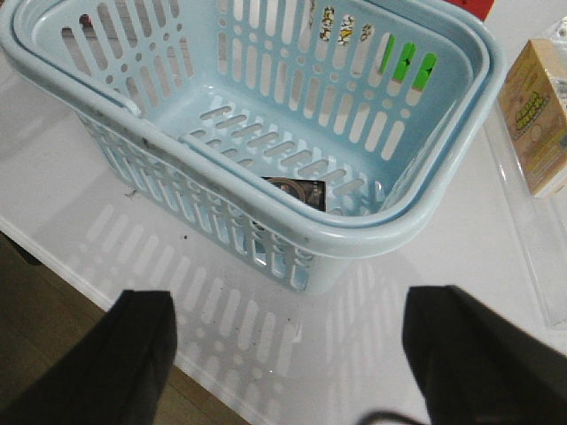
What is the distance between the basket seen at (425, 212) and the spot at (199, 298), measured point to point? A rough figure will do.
approximately 23 centimetres
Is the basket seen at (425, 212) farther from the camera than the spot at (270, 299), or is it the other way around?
the spot at (270, 299)
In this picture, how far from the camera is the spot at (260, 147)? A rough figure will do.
approximately 47 centimetres
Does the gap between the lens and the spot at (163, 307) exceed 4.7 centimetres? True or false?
true
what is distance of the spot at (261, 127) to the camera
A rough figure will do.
approximately 49 centimetres
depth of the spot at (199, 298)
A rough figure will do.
approximately 39 centimetres
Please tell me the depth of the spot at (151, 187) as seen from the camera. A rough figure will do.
approximately 39 centimetres
